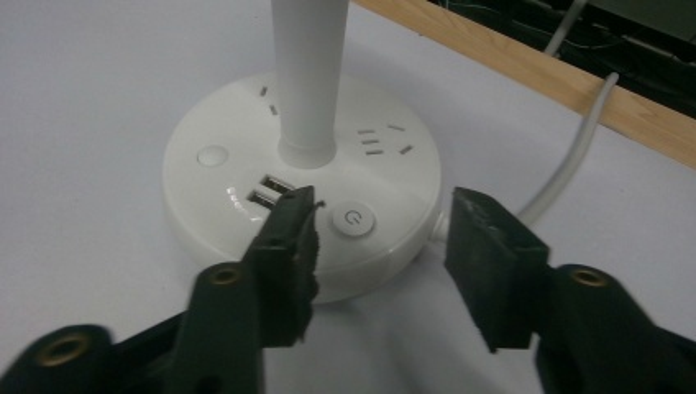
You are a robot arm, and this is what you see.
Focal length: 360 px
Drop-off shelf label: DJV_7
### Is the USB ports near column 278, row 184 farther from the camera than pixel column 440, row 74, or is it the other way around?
Pixel column 440, row 74 is deeper.

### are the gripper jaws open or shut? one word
Open

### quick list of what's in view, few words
white socket base with stem, cable, gripper jaws, table

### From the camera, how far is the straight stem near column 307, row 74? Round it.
Somewhere near 4 in.

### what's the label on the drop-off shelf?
The drop-off shelf label is DJV_7.

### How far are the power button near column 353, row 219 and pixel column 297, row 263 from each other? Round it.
Estimated: 2 in.

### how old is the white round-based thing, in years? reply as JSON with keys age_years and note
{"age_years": null, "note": "can't tell its age from a photo"}

